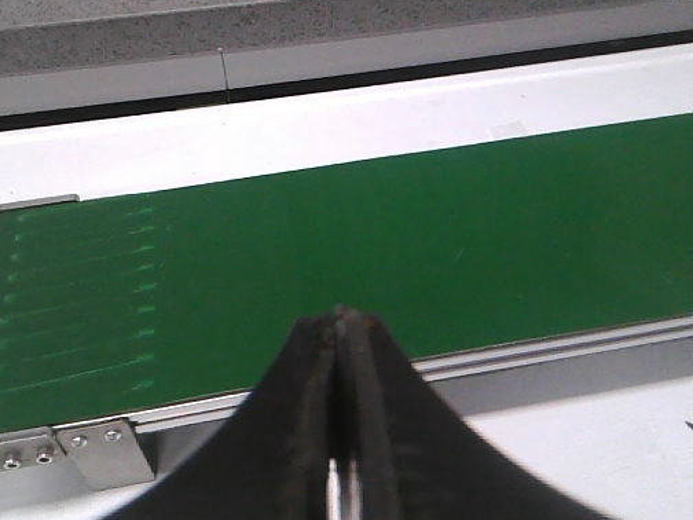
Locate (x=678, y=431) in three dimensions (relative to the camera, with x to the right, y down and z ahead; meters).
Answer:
(0.184, 0.094, 0.391)

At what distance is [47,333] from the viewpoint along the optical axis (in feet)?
1.16

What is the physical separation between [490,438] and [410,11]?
1.108 feet

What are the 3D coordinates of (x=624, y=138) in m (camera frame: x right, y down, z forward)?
(0.182, -0.080, 0.443)

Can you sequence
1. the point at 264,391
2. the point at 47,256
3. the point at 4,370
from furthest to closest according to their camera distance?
the point at 47,256
the point at 4,370
the point at 264,391

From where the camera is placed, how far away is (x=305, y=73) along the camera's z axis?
0.58m

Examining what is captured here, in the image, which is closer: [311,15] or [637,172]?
[637,172]

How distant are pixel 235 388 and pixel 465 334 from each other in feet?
0.39

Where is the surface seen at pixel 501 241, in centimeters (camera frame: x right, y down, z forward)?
(8.9, -1.1, 39.0)

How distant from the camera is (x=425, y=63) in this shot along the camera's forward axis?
0.60 m

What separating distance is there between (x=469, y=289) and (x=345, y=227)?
0.266 ft

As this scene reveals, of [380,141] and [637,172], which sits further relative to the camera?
[380,141]

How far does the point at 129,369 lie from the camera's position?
1.117ft

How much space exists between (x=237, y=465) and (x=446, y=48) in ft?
1.85

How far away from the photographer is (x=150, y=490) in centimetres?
6.8

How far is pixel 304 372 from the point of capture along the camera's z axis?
0.10m

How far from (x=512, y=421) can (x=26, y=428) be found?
0.837ft

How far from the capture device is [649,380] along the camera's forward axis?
412mm

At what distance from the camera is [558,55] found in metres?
0.62

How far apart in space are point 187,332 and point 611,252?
0.24 metres

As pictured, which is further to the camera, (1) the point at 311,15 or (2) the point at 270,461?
(1) the point at 311,15

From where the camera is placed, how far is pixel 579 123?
55.7 centimetres

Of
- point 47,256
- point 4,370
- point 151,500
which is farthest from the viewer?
point 47,256
